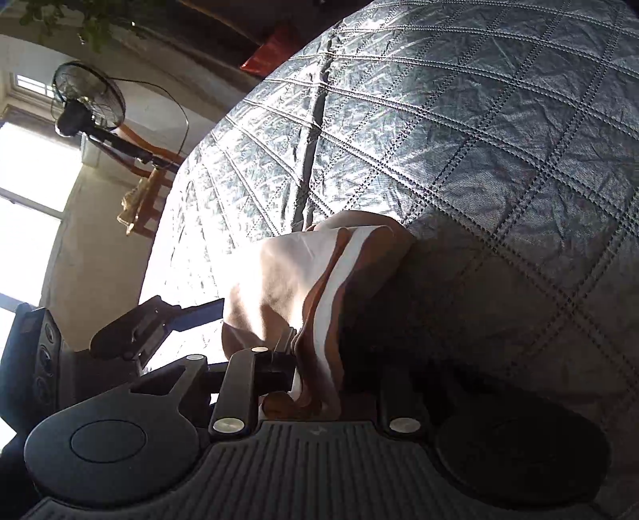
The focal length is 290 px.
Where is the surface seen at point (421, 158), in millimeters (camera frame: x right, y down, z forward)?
(65, -70, 173)

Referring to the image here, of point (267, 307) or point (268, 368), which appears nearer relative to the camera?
point (268, 368)

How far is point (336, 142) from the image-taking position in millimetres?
247

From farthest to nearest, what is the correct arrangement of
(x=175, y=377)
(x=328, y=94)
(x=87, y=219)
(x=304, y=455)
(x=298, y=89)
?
(x=87, y=219)
(x=298, y=89)
(x=328, y=94)
(x=175, y=377)
(x=304, y=455)

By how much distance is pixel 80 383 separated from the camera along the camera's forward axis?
0.144 m

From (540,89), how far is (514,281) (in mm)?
122

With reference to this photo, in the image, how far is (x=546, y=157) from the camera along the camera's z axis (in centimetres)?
11.3

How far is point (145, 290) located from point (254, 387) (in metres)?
0.706

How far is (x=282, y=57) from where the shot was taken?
2.640ft

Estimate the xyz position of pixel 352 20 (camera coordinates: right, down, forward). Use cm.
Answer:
(4.6, -34.1, 30.3)

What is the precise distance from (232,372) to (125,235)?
8.397 feet

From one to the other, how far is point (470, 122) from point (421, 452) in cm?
18.0

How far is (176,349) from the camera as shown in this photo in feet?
1.257

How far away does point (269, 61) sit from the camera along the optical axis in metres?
0.812

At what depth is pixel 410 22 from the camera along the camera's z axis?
0.715ft

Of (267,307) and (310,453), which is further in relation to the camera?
(267,307)

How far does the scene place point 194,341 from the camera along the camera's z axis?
34.1cm

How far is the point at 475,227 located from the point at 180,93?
4.227 feet

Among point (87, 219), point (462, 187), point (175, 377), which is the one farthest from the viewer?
point (87, 219)

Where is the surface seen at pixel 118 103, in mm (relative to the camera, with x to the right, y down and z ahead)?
(-766, -635, 825)

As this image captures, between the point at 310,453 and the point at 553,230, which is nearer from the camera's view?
the point at 310,453

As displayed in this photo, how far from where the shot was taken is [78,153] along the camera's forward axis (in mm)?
1776

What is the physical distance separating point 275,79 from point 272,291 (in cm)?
42.3
